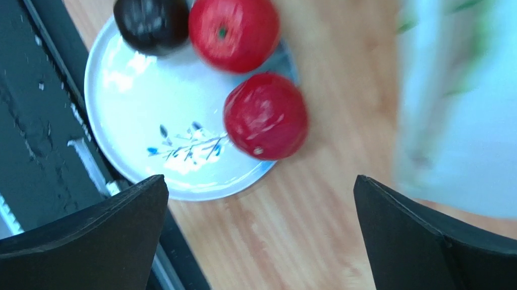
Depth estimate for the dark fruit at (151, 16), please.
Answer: The depth of the dark fruit at (151, 16) is 258 mm.
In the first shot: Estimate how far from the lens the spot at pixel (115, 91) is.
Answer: The camera is separated from the spot at pixel (115, 91) by 323 mm.
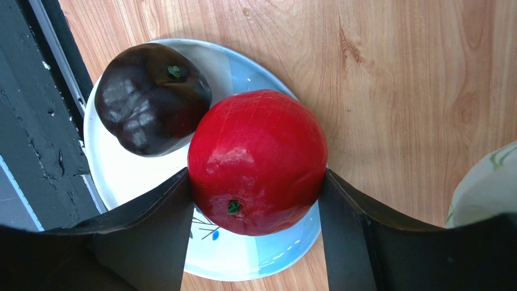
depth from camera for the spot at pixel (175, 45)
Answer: The range from the camera to the spot at pixel (175, 45) is 173 mm.
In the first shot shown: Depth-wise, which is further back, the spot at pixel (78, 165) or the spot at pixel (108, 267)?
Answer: Out of the spot at pixel (78, 165) and the spot at pixel (108, 267), the one further from the camera is the spot at pixel (78, 165).
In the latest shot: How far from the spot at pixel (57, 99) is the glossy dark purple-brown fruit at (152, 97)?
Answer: The vector from the glossy dark purple-brown fruit at (152, 97) to the spot at pixel (57, 99) has a length of 162 mm.
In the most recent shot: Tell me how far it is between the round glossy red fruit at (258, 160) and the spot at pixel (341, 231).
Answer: As the crow flies, the round glossy red fruit at (258, 160) to the spot at pixel (341, 231) is 44 mm.
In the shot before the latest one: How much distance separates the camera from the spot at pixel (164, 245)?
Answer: The spot at pixel (164, 245) has a depth from the camera of 359 mm.
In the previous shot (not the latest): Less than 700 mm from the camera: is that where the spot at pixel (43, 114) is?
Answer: Yep.
